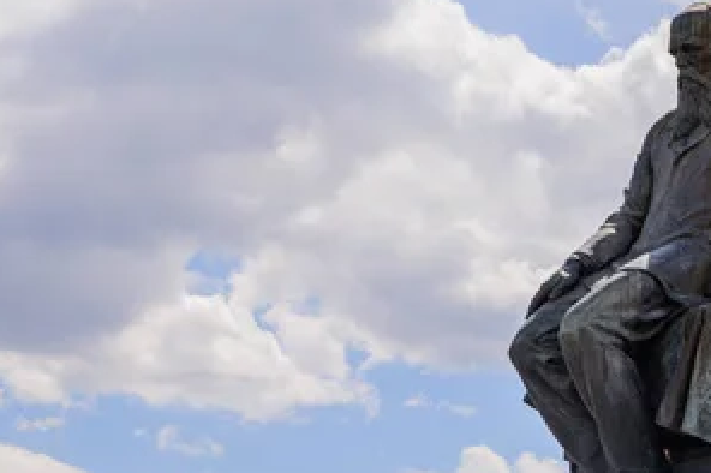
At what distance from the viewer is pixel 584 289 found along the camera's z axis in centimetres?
1229

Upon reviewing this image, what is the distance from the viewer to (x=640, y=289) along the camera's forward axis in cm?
1160

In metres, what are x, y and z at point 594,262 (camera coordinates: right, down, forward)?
(1.15, 0.13, 12.45)

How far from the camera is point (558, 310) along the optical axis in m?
12.1

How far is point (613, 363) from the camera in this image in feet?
37.5

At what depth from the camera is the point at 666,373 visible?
37.8 ft

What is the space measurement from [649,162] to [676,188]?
0.42 m

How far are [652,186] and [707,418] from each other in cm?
183

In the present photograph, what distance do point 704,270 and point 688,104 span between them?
0.97 meters

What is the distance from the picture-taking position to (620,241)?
1253cm

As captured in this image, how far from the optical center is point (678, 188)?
40.4ft

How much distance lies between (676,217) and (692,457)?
1.33m

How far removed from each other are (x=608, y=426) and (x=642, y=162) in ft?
5.91

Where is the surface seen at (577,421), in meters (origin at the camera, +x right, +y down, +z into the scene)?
(1.02, 0.85, 11.93)

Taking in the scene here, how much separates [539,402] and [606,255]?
86 centimetres

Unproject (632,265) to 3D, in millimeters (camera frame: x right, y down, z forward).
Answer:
(1256, 131, 11703)

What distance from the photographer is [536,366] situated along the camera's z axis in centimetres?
1194

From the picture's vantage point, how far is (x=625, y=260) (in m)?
12.3
